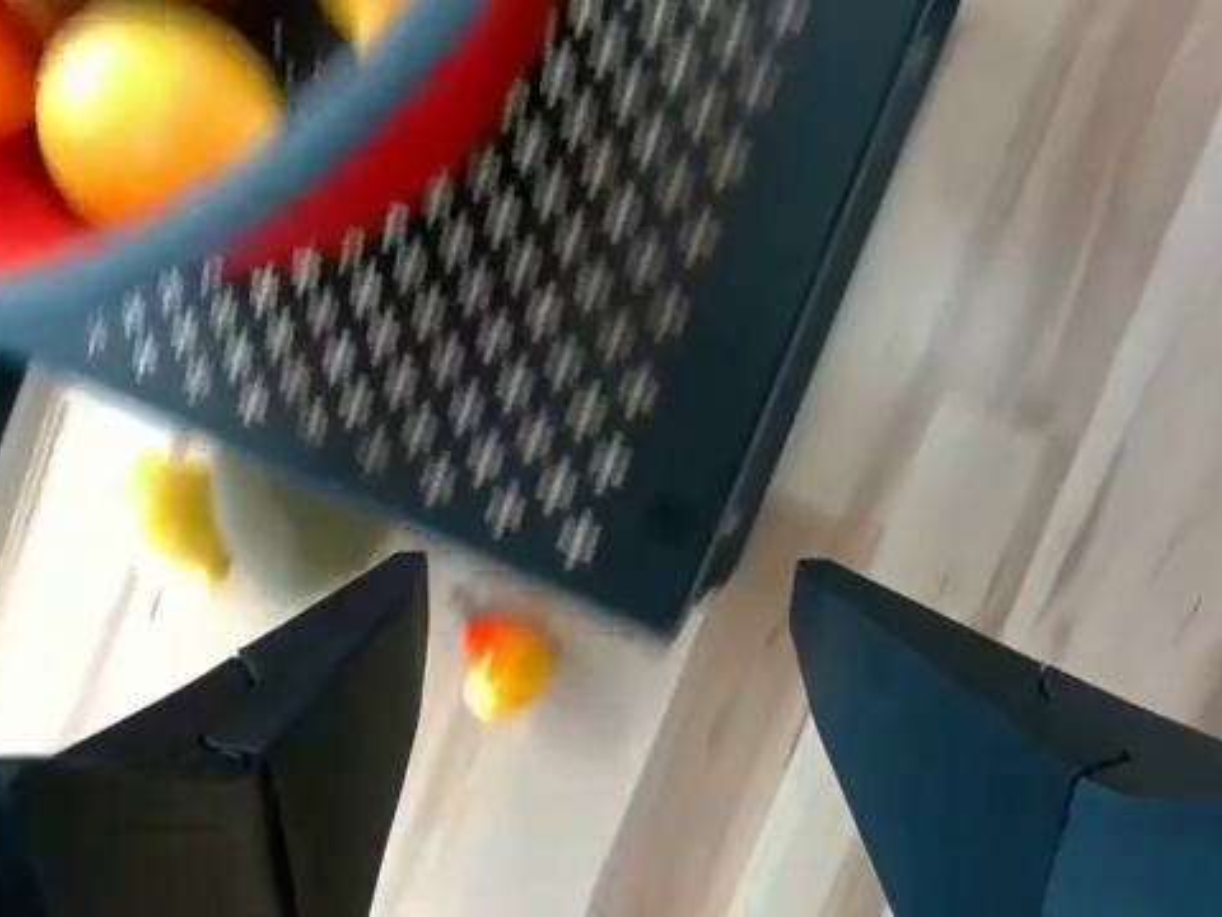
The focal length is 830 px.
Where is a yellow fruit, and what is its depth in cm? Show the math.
Position in the image: (182, 510)
Edges: (164, 453), (189, 575)
Apparent size = sqrt((189 - 164)**2 + (575 - 453)**2) = 125 px
True size ~ 4.8 cm
Distance from the camera = focal length * true size / apparent size = 830 * 4.8 / 125 = 31.9 cm
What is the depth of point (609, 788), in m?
0.294
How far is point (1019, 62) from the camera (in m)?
0.271
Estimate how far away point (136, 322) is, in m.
0.194
